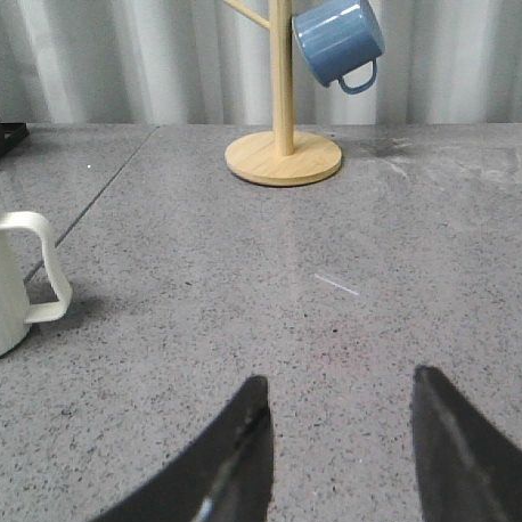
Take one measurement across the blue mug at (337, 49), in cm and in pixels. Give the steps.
Actual size ≈ 7.8 cm
Edge pixels: (308, 63), (380, 29)
Apparent size = √((380 − 308)² + (63 − 29)²) = 80 px
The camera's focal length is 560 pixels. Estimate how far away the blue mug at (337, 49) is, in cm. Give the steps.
Depth = focal length × actual size ÷ apparent size = 560 × 7.8 ÷ 80 = 54.6 cm
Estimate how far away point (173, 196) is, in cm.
54.9
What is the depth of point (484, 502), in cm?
6.8
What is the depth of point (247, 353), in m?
0.360
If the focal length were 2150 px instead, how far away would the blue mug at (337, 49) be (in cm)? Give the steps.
Depth = focal length × actual size ÷ apparent size = 2150 × 7.8 ÷ 80 = 209.6 cm
